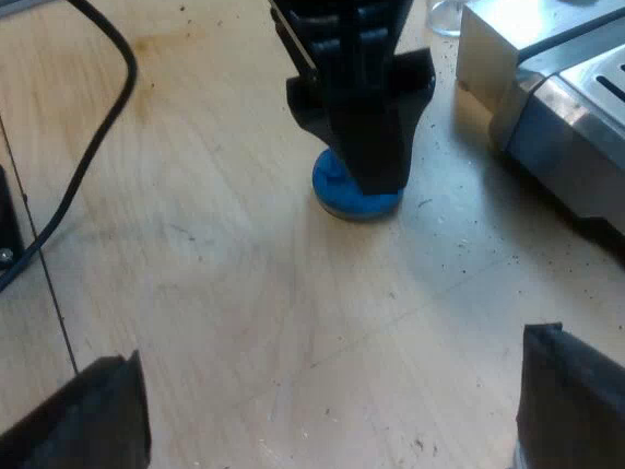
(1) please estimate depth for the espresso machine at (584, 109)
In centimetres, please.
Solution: Roughly 31.3 centimetres.
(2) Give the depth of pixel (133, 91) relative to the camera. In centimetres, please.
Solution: Somewhere near 43.6 centimetres.
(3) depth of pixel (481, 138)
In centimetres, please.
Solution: The depth is 38.5 centimetres.
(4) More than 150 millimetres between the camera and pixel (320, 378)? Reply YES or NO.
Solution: YES.
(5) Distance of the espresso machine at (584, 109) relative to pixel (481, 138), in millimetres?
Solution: 78 millimetres or so.
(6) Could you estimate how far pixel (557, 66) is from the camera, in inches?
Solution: Estimated at 13.2 inches.
